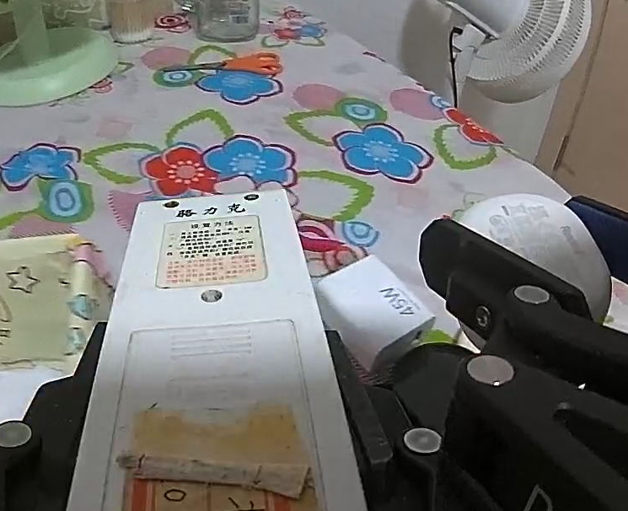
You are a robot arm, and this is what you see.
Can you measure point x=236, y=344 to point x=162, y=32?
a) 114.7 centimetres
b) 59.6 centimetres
b)
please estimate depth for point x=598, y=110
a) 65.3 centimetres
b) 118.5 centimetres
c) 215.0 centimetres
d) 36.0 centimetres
b)
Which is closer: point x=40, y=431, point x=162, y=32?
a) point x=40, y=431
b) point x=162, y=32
a)
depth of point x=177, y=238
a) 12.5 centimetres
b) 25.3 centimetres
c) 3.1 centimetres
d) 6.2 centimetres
a)
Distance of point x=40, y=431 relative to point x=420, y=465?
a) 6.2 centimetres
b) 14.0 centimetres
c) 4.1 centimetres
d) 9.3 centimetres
a)
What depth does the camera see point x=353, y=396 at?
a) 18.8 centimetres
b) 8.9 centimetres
b)
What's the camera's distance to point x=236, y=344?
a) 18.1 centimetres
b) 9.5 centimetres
b)
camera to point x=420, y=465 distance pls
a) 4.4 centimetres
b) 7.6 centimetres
b)
